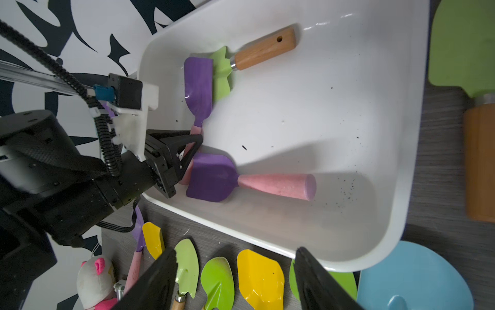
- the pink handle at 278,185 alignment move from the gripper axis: 4.7 centimeters right and 3.5 centimeters down.
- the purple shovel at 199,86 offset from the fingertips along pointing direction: 24.0 centimeters.
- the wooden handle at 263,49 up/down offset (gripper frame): 10.3 centimeters up.
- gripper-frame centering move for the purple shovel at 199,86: 6.7 centimeters left and 5.6 centimeters up.
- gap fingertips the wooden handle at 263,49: 21.9 centimeters.
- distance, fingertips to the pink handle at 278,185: 12.4 centimeters.
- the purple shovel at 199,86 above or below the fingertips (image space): Above.
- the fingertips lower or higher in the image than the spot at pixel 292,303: Higher.
